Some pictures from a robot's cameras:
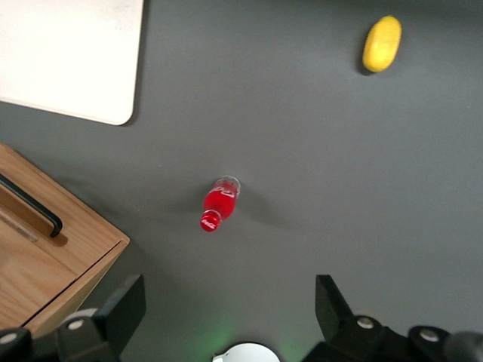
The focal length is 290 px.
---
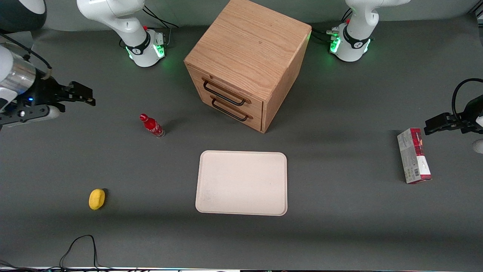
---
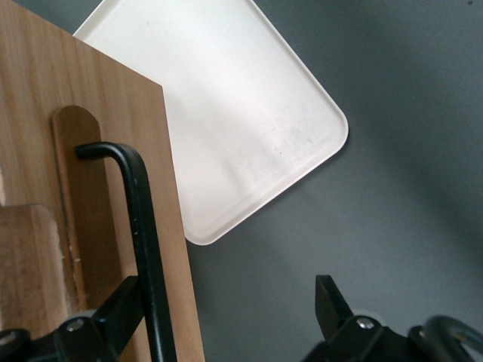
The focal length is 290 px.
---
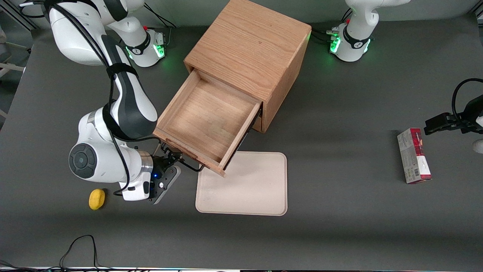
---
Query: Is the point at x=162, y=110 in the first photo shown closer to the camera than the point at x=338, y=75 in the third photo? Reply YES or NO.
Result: NO
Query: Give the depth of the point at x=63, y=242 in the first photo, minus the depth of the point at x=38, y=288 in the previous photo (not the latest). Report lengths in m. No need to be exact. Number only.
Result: 0.40
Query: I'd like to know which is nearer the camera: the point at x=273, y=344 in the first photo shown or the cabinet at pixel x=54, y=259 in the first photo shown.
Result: cabinet at pixel x=54, y=259 in the first photo shown
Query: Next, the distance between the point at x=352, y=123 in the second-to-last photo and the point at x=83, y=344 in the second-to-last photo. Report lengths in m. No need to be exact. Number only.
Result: 0.35
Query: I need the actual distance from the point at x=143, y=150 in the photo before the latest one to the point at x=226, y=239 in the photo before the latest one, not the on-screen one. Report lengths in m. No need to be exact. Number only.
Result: 0.24
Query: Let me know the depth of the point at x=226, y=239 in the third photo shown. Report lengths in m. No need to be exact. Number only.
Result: 0.41
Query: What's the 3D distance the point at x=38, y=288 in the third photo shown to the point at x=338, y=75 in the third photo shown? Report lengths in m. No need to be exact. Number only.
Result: 0.36
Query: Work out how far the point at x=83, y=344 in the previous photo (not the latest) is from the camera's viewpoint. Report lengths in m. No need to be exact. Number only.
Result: 0.08
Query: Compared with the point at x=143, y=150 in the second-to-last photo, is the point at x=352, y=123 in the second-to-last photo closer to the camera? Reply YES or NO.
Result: NO
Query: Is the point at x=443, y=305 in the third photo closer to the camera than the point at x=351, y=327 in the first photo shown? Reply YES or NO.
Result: NO
